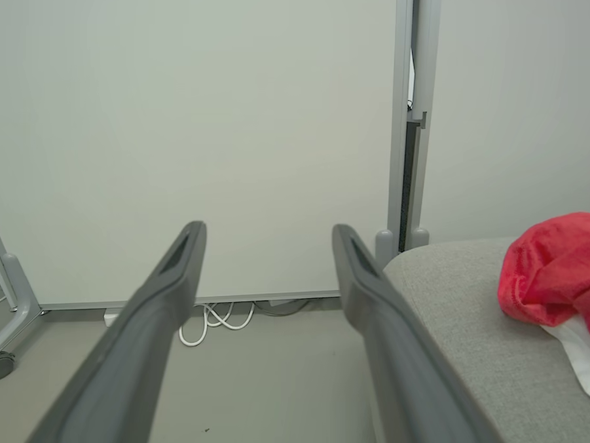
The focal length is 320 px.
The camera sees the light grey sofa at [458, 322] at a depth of 34 centimeters.
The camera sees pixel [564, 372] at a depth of 26 centimeters.
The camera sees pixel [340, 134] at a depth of 67 centimeters.
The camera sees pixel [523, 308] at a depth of 28 centimeters.
